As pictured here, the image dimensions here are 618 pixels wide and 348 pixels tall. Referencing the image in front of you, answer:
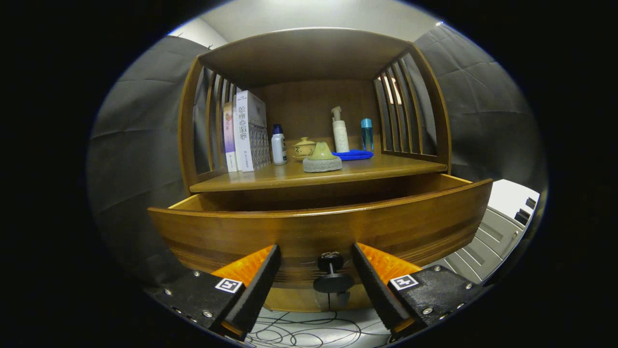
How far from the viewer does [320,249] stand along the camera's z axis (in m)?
0.140

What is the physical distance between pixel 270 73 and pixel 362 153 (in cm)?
43.4

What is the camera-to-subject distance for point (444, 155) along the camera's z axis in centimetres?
24.0

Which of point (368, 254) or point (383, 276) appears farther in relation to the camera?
point (368, 254)

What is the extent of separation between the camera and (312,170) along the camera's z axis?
0.934ft

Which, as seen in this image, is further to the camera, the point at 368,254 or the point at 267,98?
the point at 267,98

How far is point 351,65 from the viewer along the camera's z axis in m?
0.378

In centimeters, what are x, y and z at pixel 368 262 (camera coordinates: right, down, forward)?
(4.2, 7.2, 10.0)

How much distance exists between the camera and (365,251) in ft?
0.402

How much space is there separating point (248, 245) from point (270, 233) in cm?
3.3

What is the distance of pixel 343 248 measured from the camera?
0.458 ft

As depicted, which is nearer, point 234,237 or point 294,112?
point 234,237

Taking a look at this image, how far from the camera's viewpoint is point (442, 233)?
138 millimetres

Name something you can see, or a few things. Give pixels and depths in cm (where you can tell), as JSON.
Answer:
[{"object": "drawer", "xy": [318, 227], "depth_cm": 13.5}, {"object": "countertop", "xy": [376, 170], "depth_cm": 26.0}, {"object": "wooden cabinet", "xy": [193, 145]}, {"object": "blue cloth", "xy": [353, 154], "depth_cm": 41.8}, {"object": "pale pump bottle", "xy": [340, 130], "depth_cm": 47.4}, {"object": "grey-and-green sponge-like block", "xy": [322, 158], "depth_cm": 28.2}]

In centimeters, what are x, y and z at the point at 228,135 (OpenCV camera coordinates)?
(-23.8, -14.4, 38.1)

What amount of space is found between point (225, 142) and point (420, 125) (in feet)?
1.730

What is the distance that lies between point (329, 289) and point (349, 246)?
2.09 inches

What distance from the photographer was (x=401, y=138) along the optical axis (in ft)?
1.356
